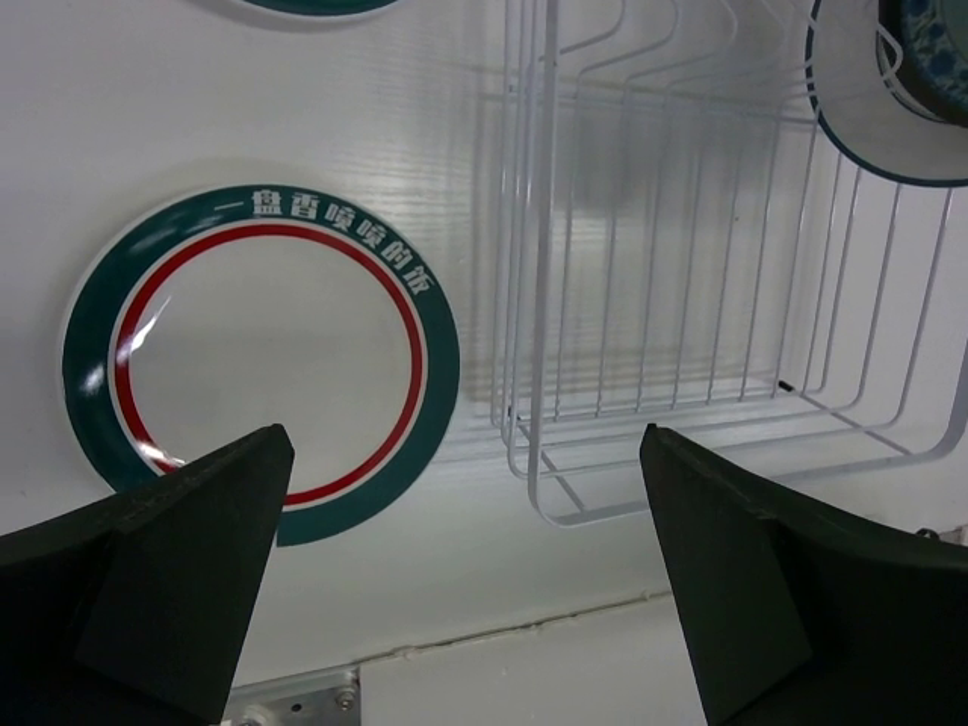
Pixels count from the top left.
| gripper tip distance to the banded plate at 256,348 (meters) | 0.21 |
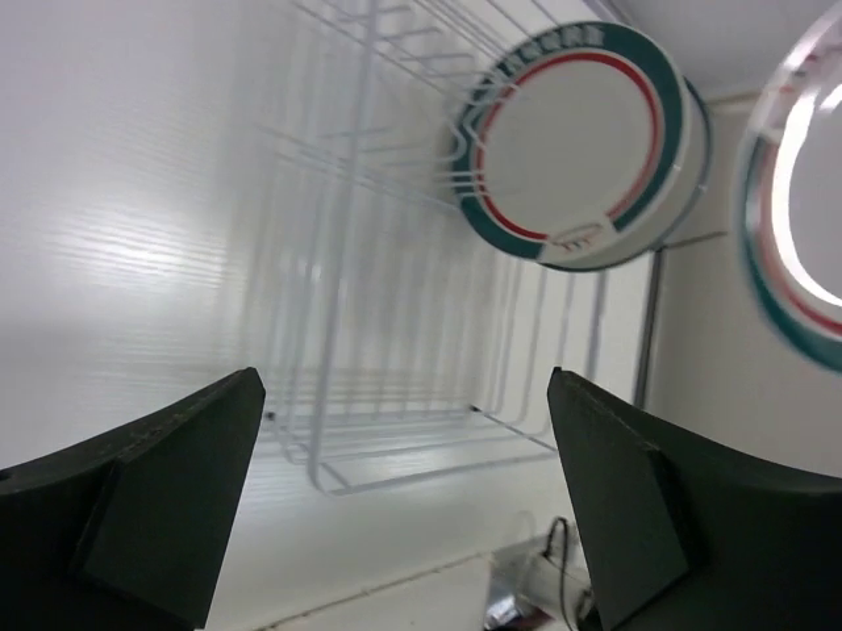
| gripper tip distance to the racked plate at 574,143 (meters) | 0.35 |
